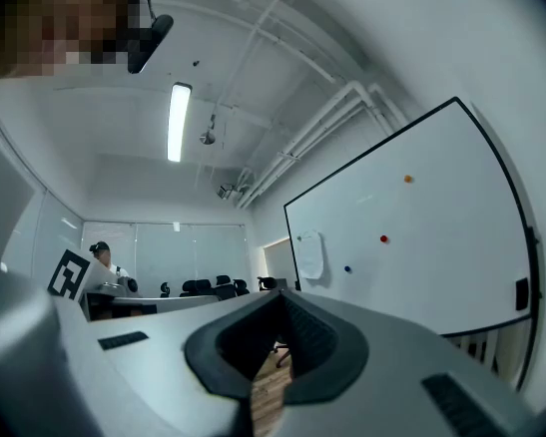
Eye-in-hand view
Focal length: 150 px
In camera coordinates, the surface at column 239, row 145 has a depth of two hundred ninety-five centimetres.
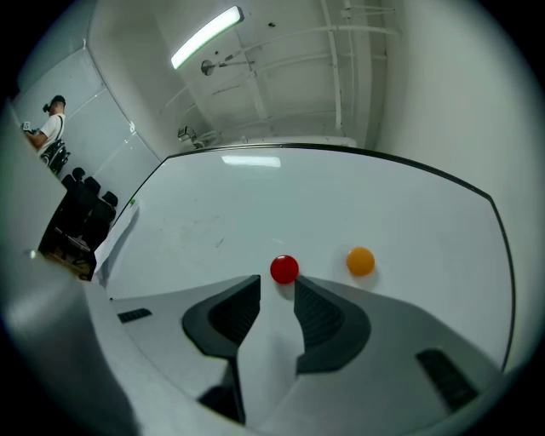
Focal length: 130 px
In camera coordinates, the surface at column 197, row 140 has a depth of two hundred thirty-three centimetres.
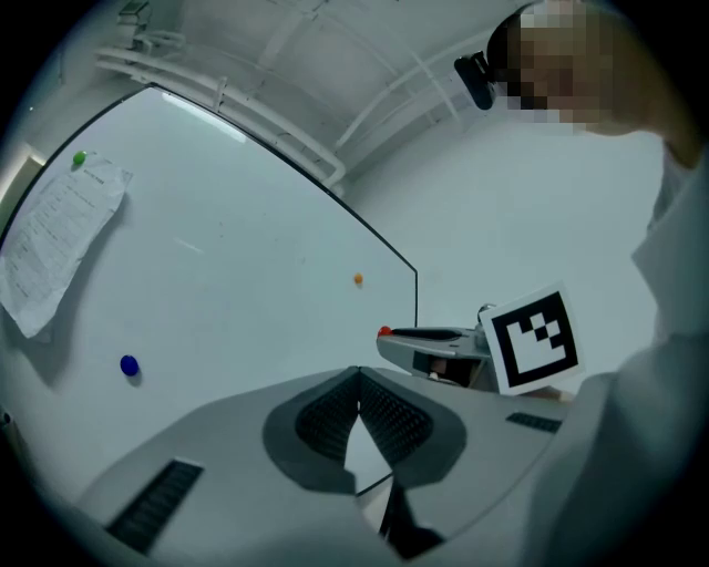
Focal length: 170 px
In camera coordinates, the surface at column 362, row 297 has a depth of forty-eight centimetres.
